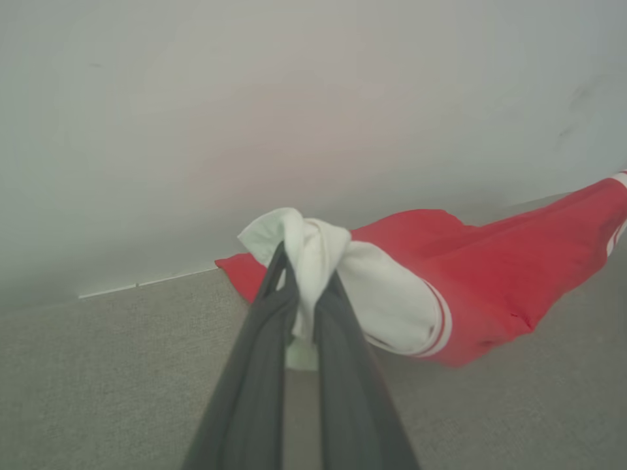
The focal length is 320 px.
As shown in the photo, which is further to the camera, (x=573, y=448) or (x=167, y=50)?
(x=167, y=50)

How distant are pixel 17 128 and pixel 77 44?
0.392 feet

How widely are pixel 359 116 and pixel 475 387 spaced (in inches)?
13.65

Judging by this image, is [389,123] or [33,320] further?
[389,123]

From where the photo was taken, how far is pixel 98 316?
0.976 feet

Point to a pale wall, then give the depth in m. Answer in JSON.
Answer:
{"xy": [289, 117], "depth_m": 0.410}

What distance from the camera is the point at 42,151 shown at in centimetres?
35.3

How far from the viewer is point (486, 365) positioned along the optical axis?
28.9cm

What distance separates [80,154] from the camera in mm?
367

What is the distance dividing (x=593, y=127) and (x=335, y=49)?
0.573 m

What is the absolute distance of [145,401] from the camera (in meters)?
0.242

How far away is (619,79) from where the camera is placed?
0.531 m

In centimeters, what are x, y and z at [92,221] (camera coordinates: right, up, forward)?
(-30.2, 1.8, 43.2)

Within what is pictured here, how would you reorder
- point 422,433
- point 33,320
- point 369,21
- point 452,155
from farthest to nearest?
point 452,155 > point 369,21 > point 33,320 > point 422,433

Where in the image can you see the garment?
(484, 273)

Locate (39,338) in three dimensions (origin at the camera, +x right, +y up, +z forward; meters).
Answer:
(-0.241, -0.092, 0.275)

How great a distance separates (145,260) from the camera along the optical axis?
0.504 m

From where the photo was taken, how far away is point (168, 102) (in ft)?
1.167

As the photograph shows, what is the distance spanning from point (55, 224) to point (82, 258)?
7.0 centimetres
